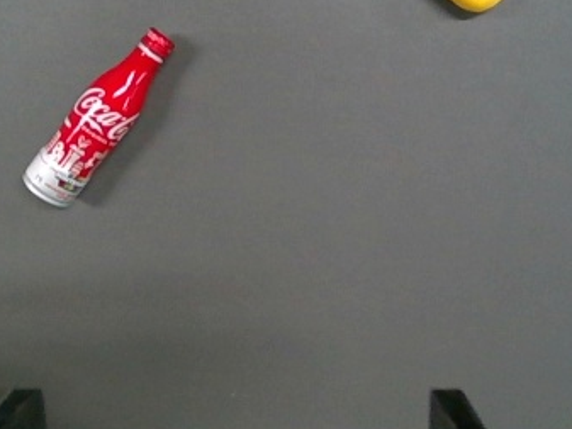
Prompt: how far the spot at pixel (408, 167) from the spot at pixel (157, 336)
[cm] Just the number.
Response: 31.2

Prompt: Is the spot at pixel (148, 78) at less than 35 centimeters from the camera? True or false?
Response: False.

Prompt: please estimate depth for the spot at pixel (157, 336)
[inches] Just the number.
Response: 27.1

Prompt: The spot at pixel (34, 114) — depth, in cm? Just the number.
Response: 63.9

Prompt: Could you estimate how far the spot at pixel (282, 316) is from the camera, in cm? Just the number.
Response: 68.2

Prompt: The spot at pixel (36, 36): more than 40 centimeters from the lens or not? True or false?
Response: True.

